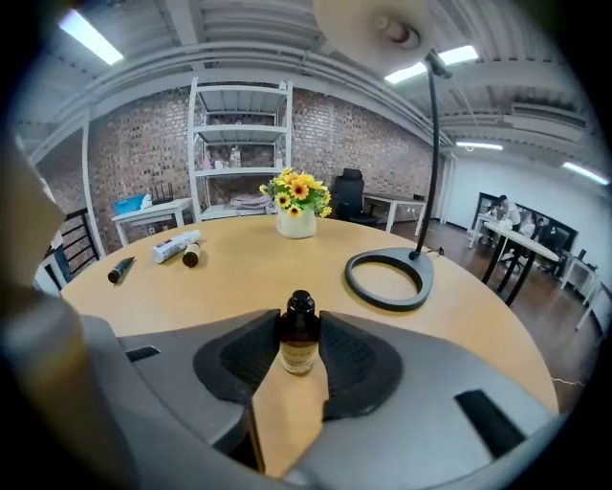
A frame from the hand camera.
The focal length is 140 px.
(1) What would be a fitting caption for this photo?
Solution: A gripper closes around a small dark bottle on a round wooden table in a brick-walled workspace.
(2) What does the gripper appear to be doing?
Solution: It appears to be grasping or releasing a small dark bottle on the table.
(3) What's the range from the camera to pixel <269, 148>? Use m. Just the number.
Solution: 1.8
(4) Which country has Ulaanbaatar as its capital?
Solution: Ulaanbaatar is the capital of Mongolia.
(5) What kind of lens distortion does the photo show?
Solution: It has a strong fisheye look, with curved lines and dark corners.
(6) Which one is deeper in the image, pixel <267, 209> or the small amber dropper bottle seen at <298, 345>?
Solution: pixel <267, 209>
